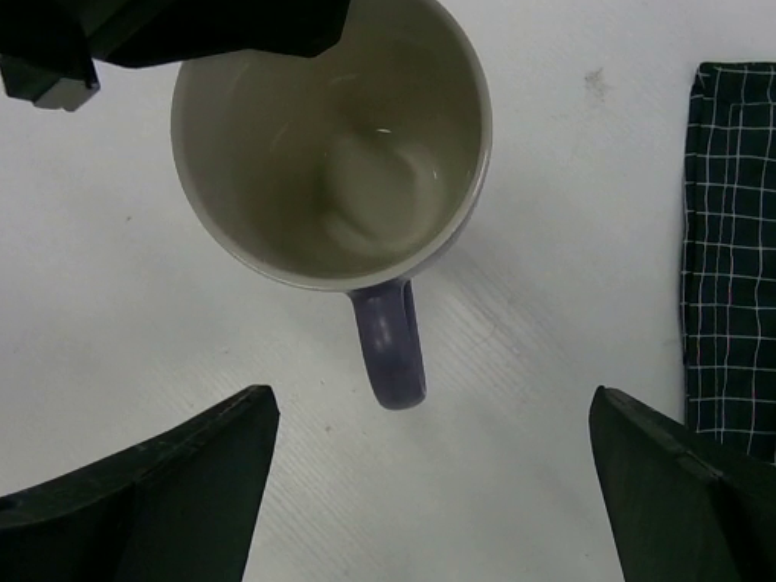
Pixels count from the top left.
**Question:** For alignment with the mug located at (328, 134), is a rightward move of the end effector required? Yes or no?
**Answer:** no

**Question:** How far should I advance the hand so its fingertips are level with the mug located at (328, 134)?
**Answer:** around 9.0 cm

